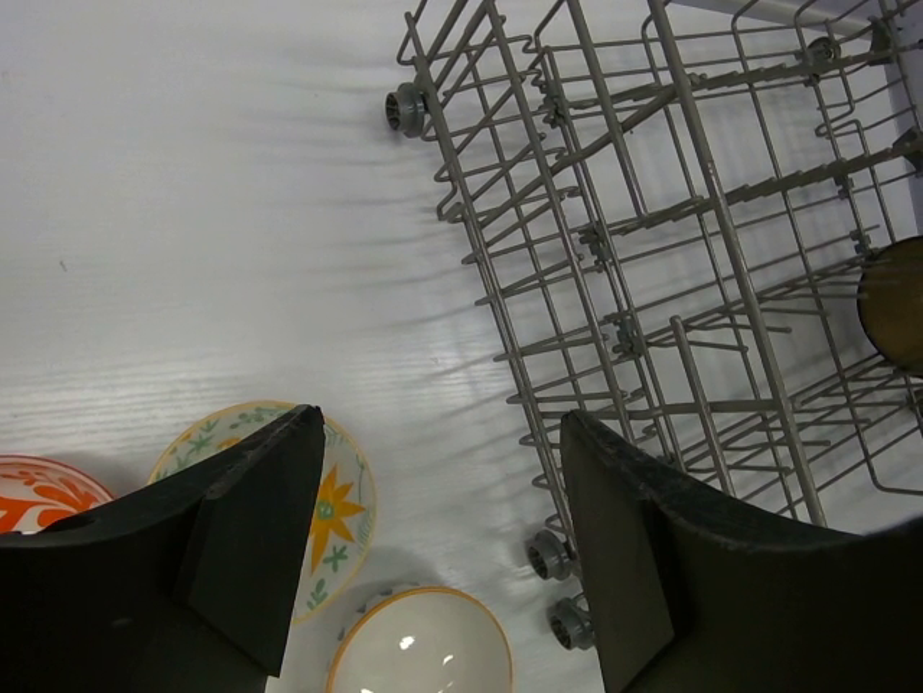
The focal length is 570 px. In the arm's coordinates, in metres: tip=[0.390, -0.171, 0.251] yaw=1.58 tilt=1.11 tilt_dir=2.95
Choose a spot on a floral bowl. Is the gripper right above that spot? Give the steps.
Floral bowl: at (343, 508)
Going straight down, the gripper lands at: (323, 442)
Offset right in the image ≈ 0.010 m
Offset up in the image ≈ -0.039 m
Image right, in the arm's axes = (cos(yaw), sin(yaw)) = (cos(1.58), sin(1.58)) = (-0.009, 1.000)
Image up, in the arm's axes = (-sin(yaw), cos(yaw)) = (-1.000, -0.009)
Move = offset right × image right + offset up × image up = 0.010 × (-0.009, 1.000) + (-0.039) × (-1.000, -0.009) = (0.039, 0.010) m
Target = tip + move = (0.390, -0.171) + (0.039, 0.010) = (0.429, -0.161) m
Length of the move = √(0.039² + 0.010²) = 0.040 m
Lined up (within 0.02 m)? 0.040 ≥ 0.02, so no
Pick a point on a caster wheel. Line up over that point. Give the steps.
Caster wheel: at (550, 555)
Going straight down, the gripper lands at: (323, 442)
Offset right in the image ≈ 0.152 m
Offset up in the image ≈ -0.075 m
Image right, in the arm's axes = (cos(yaw), sin(yaw)) = (cos(1.58), sin(1.58)) = (-0.009, 1.000)
Image up, in the arm's axes = (-sin(yaw), cos(yaw)) = (-1.000, -0.009)
Move = offset right × image right + offset up × image up = 0.152 × (-0.009, 1.000) + (-0.075) × (-1.000, -0.009) = (0.074, 0.153) m
Target = tip + move = (0.390, -0.171) + (0.074, 0.153) = (0.464, -0.018) m
Length of the move = √(0.074² + 0.153²) = 0.170 m
Lined up to begin with (within 0.02 m)? 0.170 ≥ 0.02, so no
